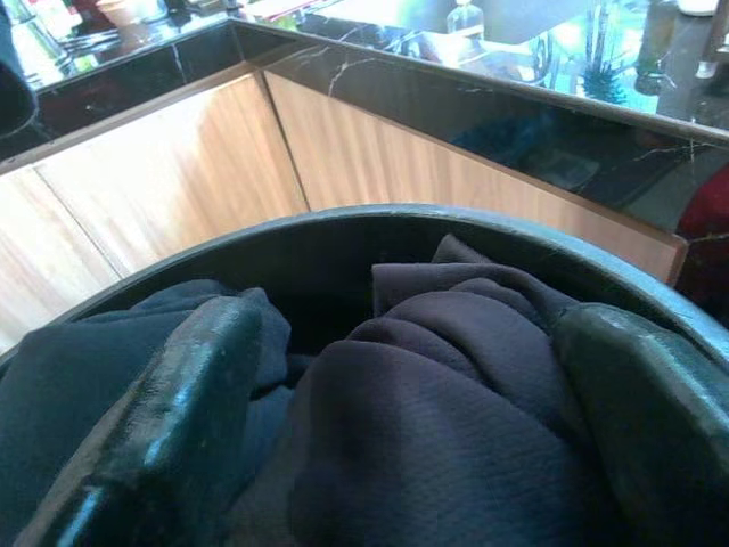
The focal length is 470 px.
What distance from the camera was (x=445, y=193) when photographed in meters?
0.643

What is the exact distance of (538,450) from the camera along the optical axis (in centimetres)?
7.9

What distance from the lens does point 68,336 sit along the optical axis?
0.490 ft

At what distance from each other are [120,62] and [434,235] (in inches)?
37.42

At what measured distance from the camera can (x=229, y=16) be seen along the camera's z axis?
0.979 metres

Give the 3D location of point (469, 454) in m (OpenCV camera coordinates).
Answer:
(0.017, 0.030, 0.077)

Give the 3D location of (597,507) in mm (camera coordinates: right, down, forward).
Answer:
(38, 39, 76)

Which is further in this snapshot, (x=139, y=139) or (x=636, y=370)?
(x=139, y=139)

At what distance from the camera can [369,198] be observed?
0.866 metres

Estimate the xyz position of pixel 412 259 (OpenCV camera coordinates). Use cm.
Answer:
(1.9, -0.5, 19.5)

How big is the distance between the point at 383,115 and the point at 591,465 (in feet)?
2.168

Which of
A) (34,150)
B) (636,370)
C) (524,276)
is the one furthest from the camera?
(34,150)

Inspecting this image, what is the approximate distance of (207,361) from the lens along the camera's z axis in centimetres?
7.2

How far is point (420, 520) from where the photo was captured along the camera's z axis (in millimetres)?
69

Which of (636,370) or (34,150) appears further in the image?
(34,150)

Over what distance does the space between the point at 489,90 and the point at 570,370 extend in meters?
0.435

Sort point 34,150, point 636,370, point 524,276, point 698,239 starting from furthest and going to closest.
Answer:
point 34,150
point 698,239
point 524,276
point 636,370

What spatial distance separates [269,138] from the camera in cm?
108.7

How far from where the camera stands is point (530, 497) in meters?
0.074

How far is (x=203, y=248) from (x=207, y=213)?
914mm

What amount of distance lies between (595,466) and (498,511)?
0.074ft

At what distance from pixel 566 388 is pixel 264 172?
109.5 cm

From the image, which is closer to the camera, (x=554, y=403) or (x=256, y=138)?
(x=554, y=403)
